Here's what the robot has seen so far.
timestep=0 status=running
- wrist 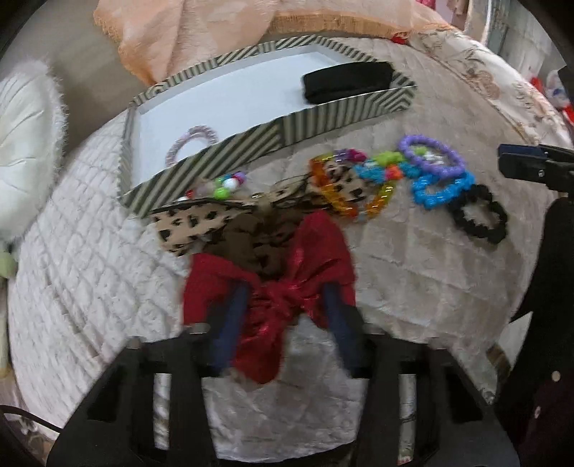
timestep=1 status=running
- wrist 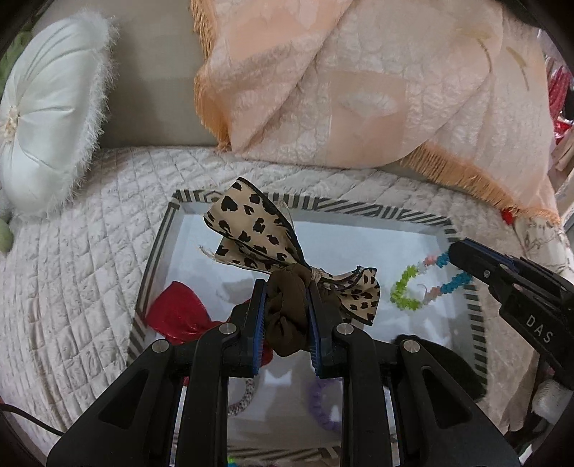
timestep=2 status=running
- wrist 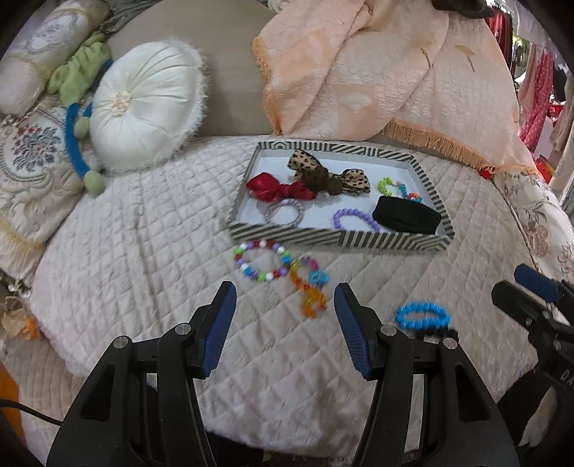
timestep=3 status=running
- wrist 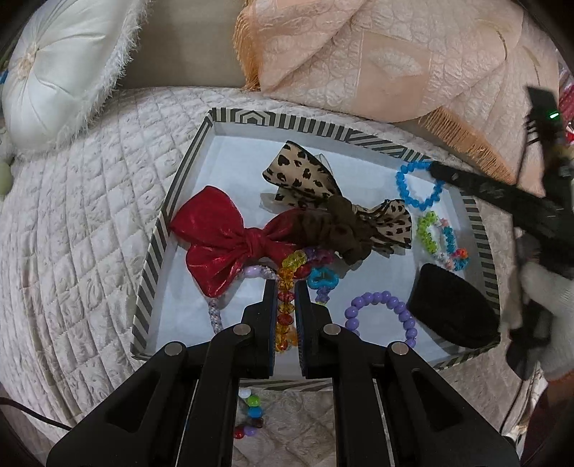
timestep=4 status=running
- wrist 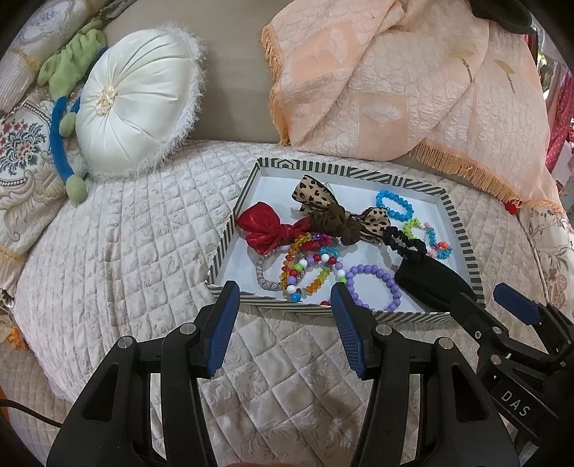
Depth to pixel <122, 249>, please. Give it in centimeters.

26.9 cm

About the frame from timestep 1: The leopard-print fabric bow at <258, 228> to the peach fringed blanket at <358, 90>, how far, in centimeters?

22.8 cm

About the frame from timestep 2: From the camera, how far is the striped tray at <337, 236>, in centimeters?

27.4 cm

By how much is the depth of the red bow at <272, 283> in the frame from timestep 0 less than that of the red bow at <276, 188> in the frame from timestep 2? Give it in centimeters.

21.8 cm

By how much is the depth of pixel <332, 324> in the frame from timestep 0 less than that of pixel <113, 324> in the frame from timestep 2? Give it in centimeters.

13.1 cm

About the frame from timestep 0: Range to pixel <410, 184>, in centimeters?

15.9 cm

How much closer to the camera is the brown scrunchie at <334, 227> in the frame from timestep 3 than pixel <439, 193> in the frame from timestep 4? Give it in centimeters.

17.5 cm

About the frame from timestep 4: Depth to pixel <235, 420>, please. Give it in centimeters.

14.7 cm

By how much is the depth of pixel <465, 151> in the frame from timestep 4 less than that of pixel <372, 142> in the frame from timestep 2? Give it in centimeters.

16.9 cm

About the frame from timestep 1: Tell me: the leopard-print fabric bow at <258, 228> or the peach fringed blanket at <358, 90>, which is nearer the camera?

the leopard-print fabric bow

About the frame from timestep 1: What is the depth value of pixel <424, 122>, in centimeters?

21.3 cm

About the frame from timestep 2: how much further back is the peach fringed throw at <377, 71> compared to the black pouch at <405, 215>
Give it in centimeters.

8.0 cm

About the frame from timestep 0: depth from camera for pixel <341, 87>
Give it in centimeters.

19.2 cm

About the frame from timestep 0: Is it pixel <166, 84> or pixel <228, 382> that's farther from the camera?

pixel <166, 84>

